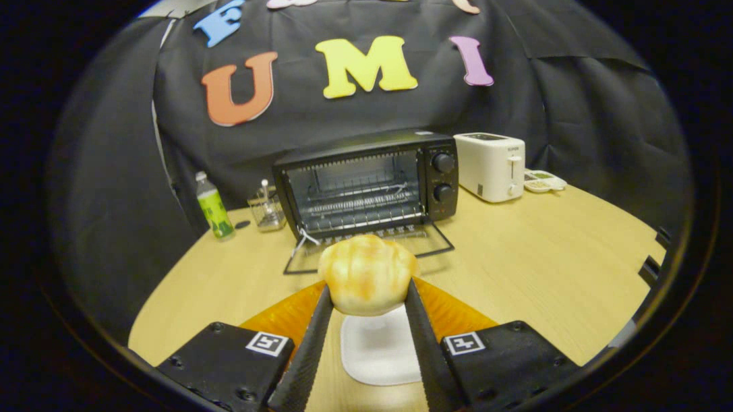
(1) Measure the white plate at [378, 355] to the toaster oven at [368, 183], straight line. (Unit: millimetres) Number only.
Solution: 469
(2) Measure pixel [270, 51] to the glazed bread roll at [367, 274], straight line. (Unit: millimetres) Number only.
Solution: 866
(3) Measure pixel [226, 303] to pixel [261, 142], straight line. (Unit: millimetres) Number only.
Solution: 574
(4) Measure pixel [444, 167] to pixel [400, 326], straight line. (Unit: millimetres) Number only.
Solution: 289
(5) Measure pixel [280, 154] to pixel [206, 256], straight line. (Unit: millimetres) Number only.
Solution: 435
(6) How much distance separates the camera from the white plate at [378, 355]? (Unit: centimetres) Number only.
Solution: 17.6
